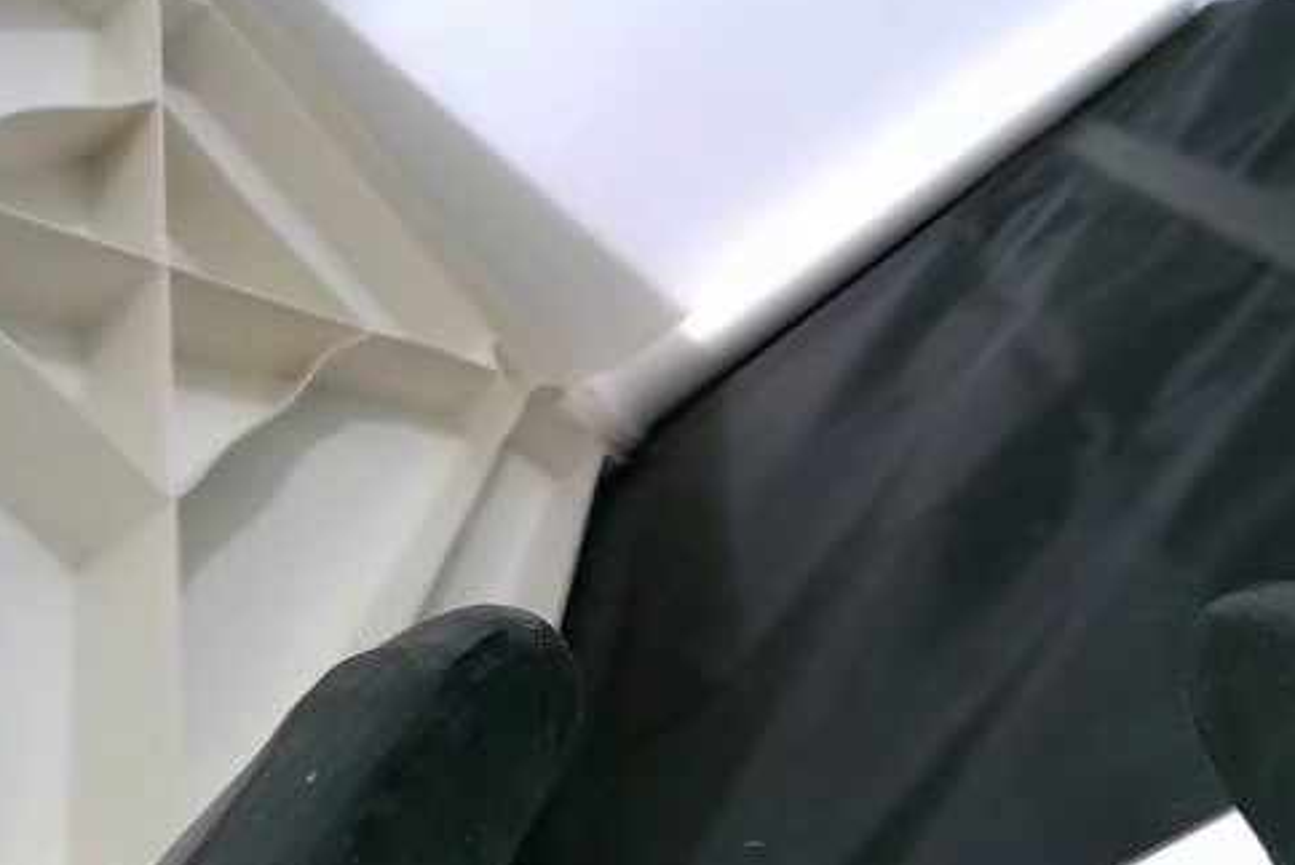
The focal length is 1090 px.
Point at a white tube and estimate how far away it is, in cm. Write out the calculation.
Pixel: (1004, 100)
Opposite edges: (850, 159), (906, 233)
Size in the image = sqrt((906 - 850)^2 + (233 - 159)^2) = 93 px
Real size ≈ 5.1 cm
Distance = focal length * real size / size in the image = 1090 * 5.1 / 93 = 59.8 cm
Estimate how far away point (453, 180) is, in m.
0.594
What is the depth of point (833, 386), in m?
0.511
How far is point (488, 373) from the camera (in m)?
0.546
